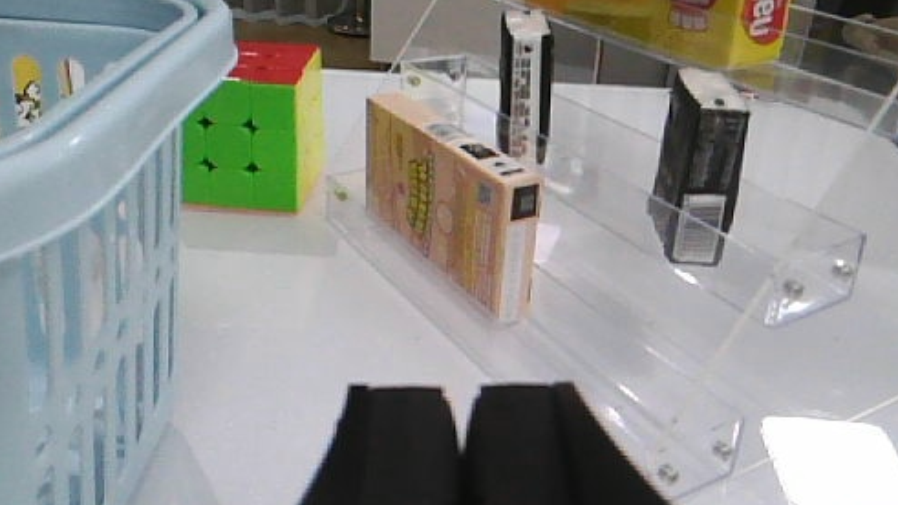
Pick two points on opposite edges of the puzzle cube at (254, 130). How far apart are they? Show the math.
Physical size ~ 11.7 cm
Edges: (254, 42), (254, 209)
Apparent size = 209 - 42 = 167 px
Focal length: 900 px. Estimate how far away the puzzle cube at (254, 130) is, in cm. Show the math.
Depth = focal length * physical size / apparent size = 900 * 11.7 / 167 = 63.1 cm
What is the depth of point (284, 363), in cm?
45.4
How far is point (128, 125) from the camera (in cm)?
23.7
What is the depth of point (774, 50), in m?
0.443
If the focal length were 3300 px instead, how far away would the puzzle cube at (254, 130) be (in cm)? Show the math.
Depth = focal length * physical size / apparent size = 3300 * 11.7 / 167 = 231.2 cm
